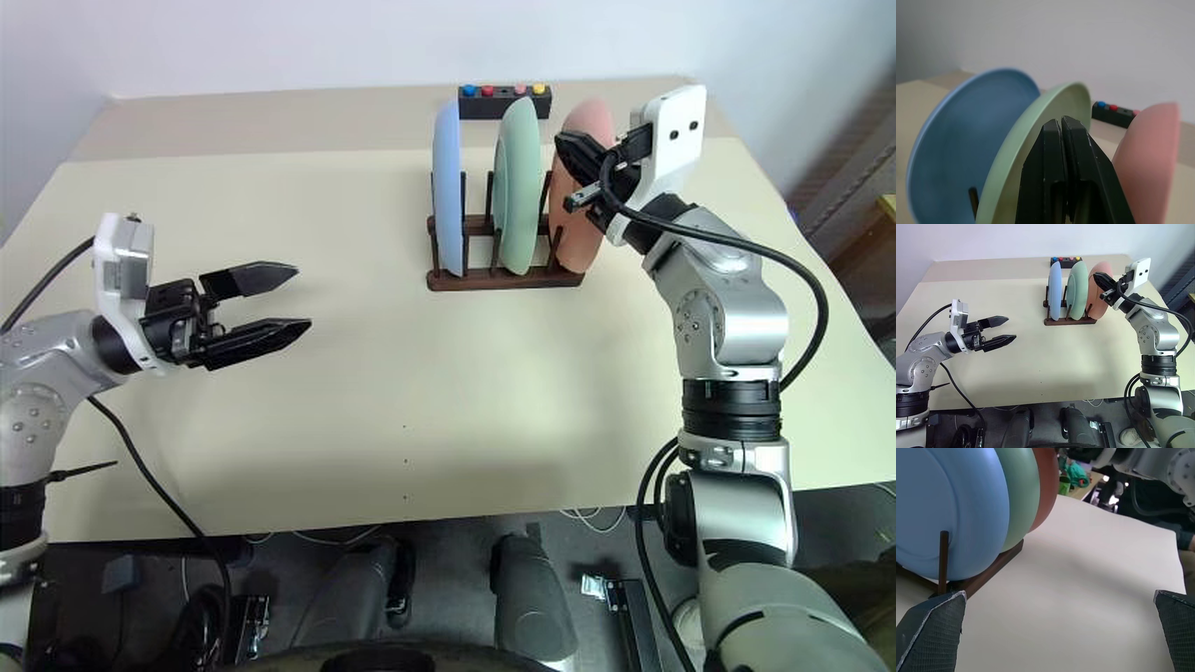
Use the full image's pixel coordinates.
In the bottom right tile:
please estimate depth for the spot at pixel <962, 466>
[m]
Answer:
I'd say 0.216m.
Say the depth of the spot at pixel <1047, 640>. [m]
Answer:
Approximately 0.283m.
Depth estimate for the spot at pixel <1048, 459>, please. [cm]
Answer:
Its depth is about 31.4cm.
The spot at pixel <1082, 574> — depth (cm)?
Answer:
Depth: 42.1cm.
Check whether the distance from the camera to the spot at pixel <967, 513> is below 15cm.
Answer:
Nope.
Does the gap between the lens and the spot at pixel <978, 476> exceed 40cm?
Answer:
Nope.
